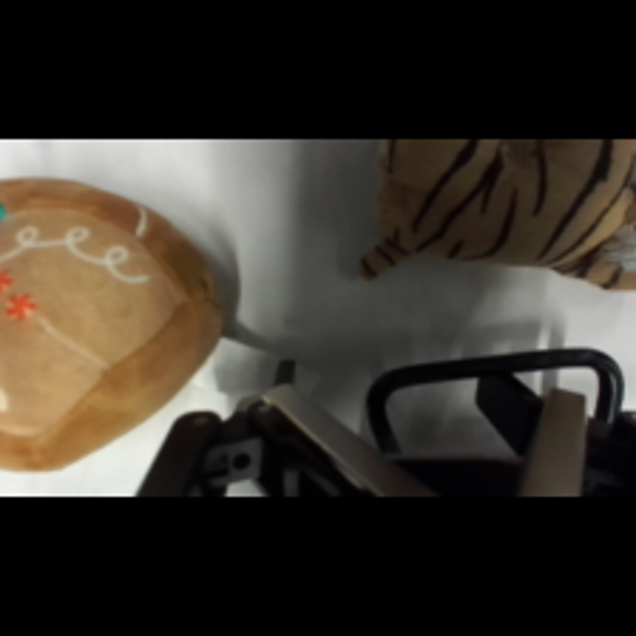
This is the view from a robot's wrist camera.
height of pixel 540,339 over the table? 0.0 in
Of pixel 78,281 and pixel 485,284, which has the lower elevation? pixel 485,284
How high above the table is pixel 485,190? 2.2 in
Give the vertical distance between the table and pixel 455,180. 2.2 in
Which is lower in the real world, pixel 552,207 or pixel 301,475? pixel 552,207
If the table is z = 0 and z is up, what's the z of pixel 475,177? 2.3 in
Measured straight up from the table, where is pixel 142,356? 2.5 in
